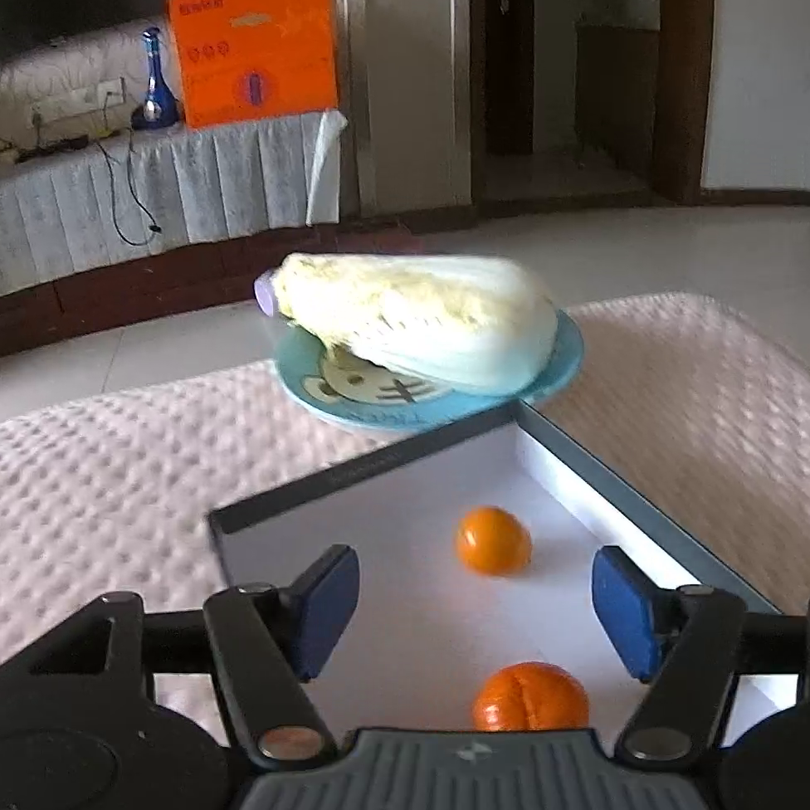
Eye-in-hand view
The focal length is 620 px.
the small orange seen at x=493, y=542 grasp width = 36 millimeters
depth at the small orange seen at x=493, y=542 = 275 millimeters
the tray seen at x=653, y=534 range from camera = 264 millimeters
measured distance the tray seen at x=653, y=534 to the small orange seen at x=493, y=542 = 72 millimeters
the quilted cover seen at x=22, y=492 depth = 325 millimeters
